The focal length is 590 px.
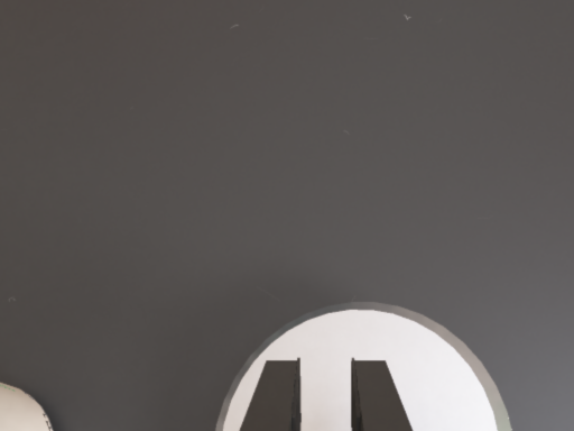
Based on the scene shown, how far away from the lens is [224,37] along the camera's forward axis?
303mm

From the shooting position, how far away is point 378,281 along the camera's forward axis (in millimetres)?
217

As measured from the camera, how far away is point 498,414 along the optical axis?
15.4cm

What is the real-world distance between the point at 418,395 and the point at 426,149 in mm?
112

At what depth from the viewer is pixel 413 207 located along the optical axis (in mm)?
228

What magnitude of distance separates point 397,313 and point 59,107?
0.22m

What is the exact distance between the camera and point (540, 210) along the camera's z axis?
213mm

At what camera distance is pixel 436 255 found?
216mm

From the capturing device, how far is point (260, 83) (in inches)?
11.08

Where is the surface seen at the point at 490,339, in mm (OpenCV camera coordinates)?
(69, 42, 196)

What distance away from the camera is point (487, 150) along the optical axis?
0.23 m

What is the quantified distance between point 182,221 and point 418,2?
151mm

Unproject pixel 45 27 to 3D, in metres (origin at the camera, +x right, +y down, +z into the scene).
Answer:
(-0.138, -0.107, 0.347)

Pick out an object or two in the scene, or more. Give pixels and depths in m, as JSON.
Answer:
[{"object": "can", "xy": [424, 379], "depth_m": 0.162}]
